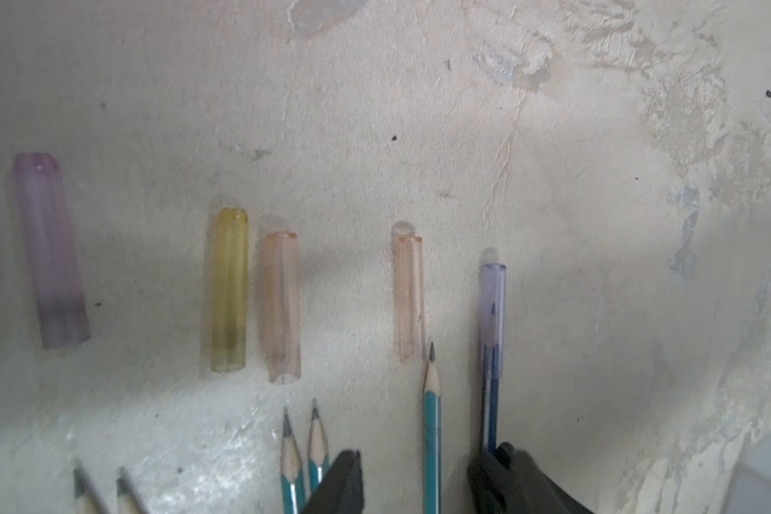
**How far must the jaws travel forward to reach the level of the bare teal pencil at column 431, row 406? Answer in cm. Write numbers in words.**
Six centimetres

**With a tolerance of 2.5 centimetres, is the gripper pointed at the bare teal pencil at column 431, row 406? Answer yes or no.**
No

